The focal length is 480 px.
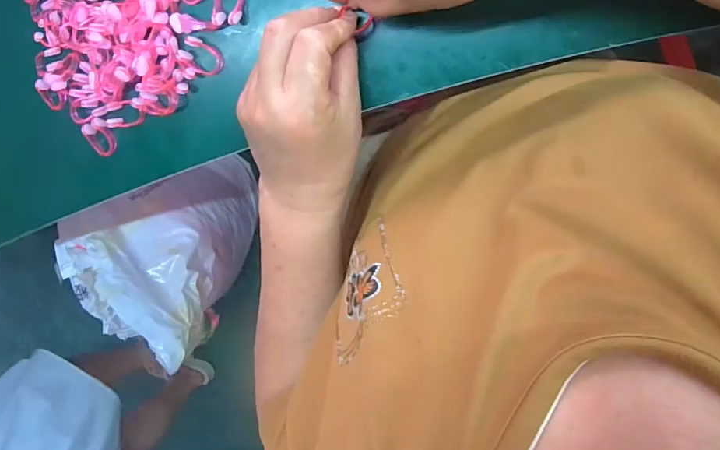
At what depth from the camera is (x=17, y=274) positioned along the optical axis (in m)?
1.61

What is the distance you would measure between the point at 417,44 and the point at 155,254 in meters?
0.68

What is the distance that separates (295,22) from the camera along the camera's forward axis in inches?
9.95

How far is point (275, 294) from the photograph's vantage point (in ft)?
1.20

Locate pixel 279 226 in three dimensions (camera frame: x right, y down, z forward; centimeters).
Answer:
(-5.7, 0.1, 33.6)

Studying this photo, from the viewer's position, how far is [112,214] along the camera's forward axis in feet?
2.63

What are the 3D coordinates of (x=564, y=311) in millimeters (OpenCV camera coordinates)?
(83, 36, 180)

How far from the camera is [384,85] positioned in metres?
0.33

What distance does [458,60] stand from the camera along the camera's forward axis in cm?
31.0

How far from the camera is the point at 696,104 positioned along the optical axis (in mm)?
196

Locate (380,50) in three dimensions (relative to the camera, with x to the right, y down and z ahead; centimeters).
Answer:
(1.4, -12.3, 32.1)

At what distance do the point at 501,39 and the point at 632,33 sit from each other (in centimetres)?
9.9

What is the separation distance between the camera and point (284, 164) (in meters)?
0.29

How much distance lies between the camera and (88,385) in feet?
2.76
